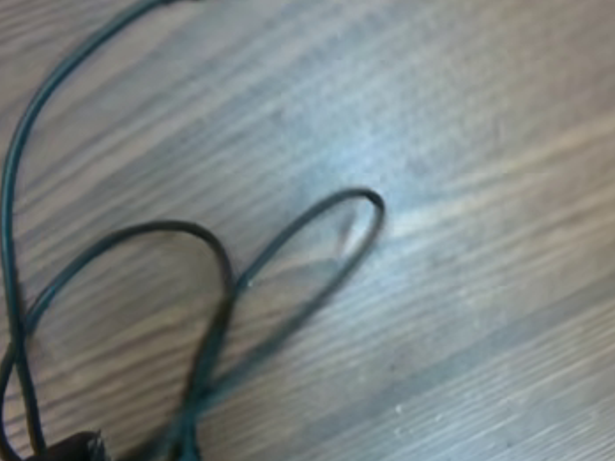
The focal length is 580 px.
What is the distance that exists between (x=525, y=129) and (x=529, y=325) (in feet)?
0.306

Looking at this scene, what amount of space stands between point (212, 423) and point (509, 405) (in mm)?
136

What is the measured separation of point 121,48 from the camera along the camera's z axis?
0.259 metres

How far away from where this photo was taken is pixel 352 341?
257 millimetres

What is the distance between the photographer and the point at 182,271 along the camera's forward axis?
10.08 inches

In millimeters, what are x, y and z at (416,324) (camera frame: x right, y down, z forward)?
(50, 43, 258)

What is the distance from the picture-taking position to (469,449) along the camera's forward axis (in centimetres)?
25.7

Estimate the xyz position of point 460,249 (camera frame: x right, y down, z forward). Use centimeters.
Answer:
(7.1, 0.9, 26.0)

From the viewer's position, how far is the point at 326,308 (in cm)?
25.7

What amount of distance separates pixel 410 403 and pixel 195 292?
10.8 centimetres

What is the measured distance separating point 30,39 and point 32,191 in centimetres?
6.2

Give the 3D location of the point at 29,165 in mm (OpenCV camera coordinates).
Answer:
(-112, -26, 256)

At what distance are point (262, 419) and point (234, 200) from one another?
97 mm

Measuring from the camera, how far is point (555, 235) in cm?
26.1

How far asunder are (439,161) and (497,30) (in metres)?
0.068

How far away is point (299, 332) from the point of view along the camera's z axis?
257 mm

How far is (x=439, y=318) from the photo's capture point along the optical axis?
10.18 inches

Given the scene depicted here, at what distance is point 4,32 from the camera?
0.846ft
